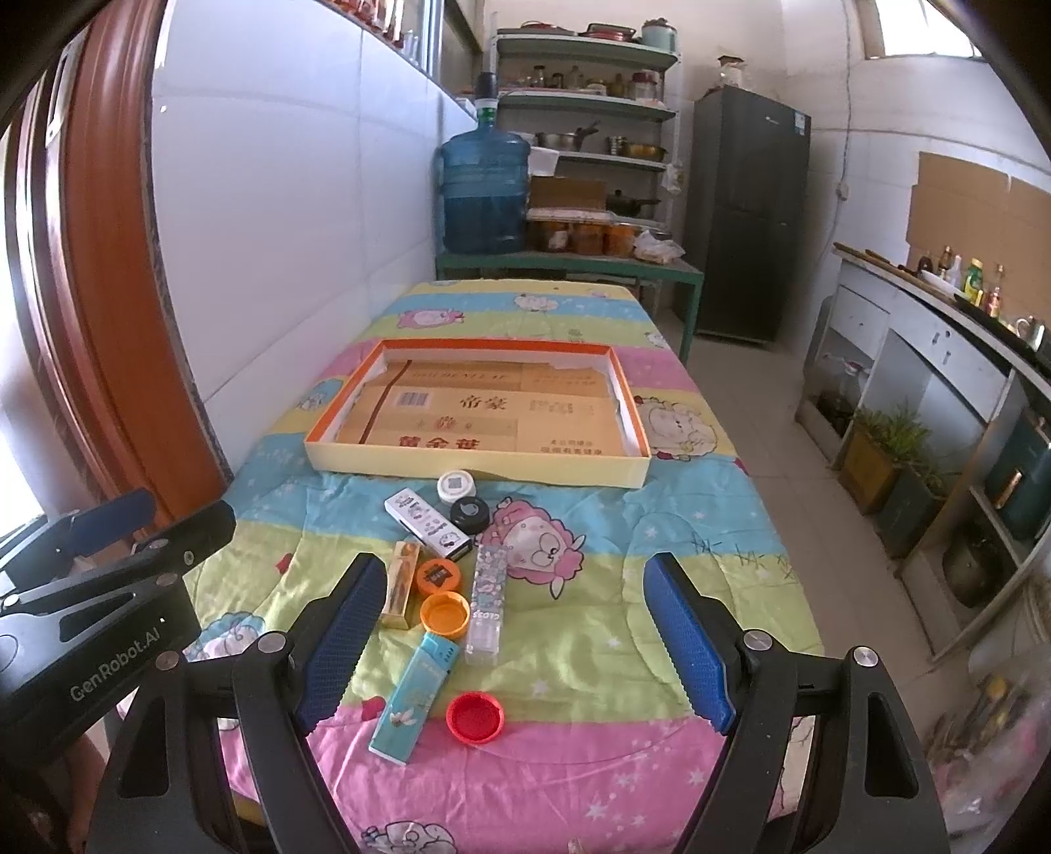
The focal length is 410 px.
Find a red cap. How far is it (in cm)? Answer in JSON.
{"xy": [472, 716], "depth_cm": 18.6}
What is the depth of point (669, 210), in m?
1.834
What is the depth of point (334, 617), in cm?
8.1
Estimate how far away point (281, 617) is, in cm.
22.5
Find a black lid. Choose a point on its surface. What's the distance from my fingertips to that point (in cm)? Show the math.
Where the fingertips would meet: at (520, 561), depth ~ 12.9 cm
Black lid: at (468, 514), depth ~ 29.7 cm
Ahead = object depth - fingertip depth = 29.7 - 12.9 = 16.8 cm
Right of the fingertips ~ -3.7 cm
Down from the fingertips ~ 1.2 cm
Total distance = sqrt(ahead**2 + right**2 + down**2) = sqrt(16.8**2 + (-3.7)**2 + 1.2**2) = 17.2 cm
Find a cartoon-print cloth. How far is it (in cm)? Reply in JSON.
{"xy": [603, 757], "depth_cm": 16.7}
